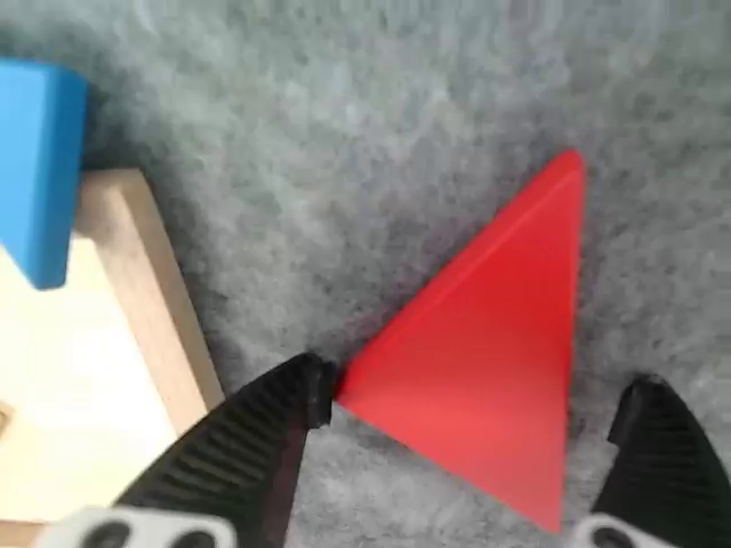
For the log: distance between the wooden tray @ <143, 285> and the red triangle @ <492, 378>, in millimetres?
around 70 millimetres

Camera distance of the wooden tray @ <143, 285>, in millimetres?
around 98 millimetres

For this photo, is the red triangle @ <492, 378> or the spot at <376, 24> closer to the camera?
the spot at <376, 24>

